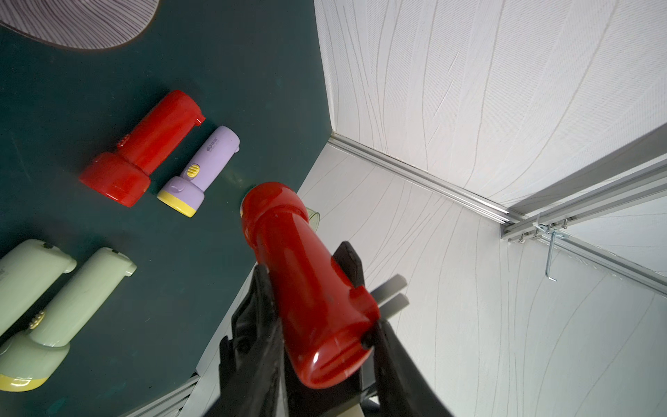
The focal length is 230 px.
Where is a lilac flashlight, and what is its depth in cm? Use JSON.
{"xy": [181, 193], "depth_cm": 27.8}
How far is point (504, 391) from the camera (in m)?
0.522
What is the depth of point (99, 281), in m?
0.240
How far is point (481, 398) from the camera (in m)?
0.522
